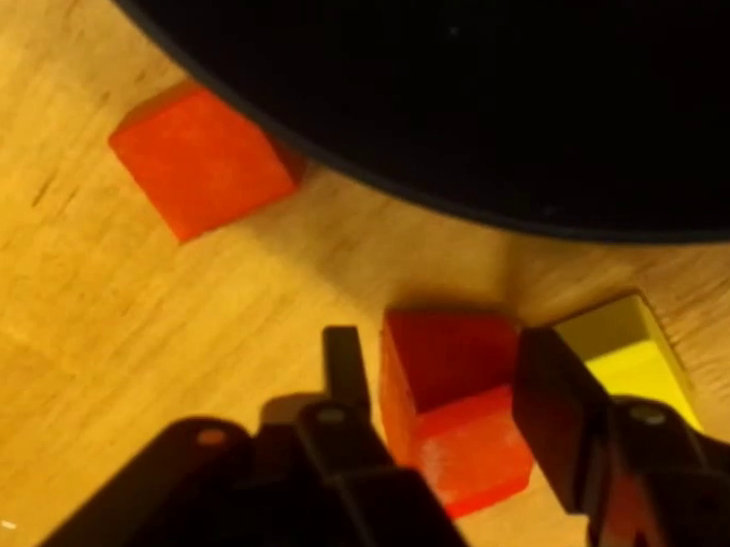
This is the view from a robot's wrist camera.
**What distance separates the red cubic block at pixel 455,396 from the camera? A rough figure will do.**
17 centimeters

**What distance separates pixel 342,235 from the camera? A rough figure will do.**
19 centimeters

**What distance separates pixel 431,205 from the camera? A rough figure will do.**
11 centimeters

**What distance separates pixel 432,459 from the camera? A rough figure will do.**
18 centimeters

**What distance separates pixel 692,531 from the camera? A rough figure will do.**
9 centimeters

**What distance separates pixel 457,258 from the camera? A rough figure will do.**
19 centimeters

